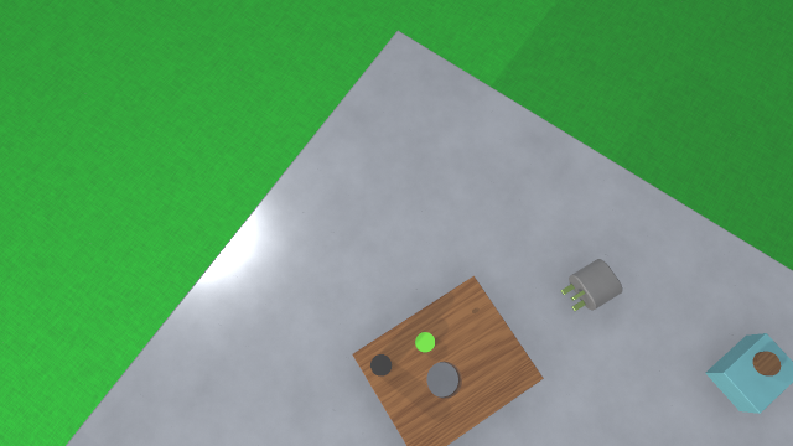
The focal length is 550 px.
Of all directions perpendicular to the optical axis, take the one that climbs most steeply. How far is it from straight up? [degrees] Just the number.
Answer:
75
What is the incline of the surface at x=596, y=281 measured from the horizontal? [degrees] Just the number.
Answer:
1
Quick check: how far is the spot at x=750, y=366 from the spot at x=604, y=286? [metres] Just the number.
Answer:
0.172
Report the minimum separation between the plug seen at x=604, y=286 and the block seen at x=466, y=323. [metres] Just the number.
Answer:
0.081
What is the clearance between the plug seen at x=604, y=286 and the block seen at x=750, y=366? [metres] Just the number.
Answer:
0.129
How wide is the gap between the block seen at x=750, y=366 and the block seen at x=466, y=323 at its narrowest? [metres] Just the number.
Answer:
0.194
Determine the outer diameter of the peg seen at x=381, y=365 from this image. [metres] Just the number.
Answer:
0.021
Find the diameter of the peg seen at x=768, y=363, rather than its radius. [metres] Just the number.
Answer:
0.025
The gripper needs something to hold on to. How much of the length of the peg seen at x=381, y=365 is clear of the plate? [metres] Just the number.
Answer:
0.043
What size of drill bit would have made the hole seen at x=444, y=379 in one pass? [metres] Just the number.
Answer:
0.038
